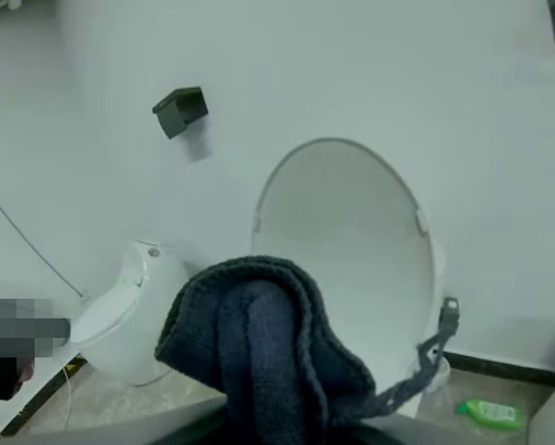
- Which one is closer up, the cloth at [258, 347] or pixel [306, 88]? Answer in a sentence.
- That would be the cloth at [258, 347].
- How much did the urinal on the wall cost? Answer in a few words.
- Can't tell from the photo.
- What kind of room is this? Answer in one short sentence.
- It looks like a bathroom with pale walls.
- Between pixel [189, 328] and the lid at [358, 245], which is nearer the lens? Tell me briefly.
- Pixel [189, 328], by the look of it.
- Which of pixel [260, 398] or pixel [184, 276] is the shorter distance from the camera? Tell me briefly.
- Going with pixel [260, 398].
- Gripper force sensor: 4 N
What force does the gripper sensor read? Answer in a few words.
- 4 N
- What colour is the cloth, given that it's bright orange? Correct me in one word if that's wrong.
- Blue
